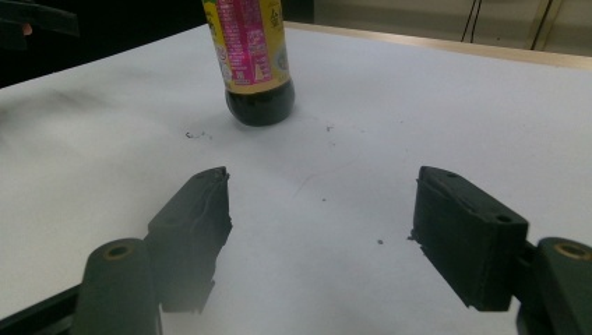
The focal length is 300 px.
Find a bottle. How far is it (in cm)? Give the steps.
Pixel: (254, 59)
Opposite edges: (219, 65), (286, 55)
Apparent size = sqrt((286 - 219)^2 + (65 - 55)^2) = 68 px
Physical size ≈ 5.7 cm
Depth = focal length * physical size / apparent size = 300 * 5.7 / 68 = 25.1 cm
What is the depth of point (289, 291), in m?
0.153
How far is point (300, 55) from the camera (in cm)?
42.7
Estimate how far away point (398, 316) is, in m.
0.137
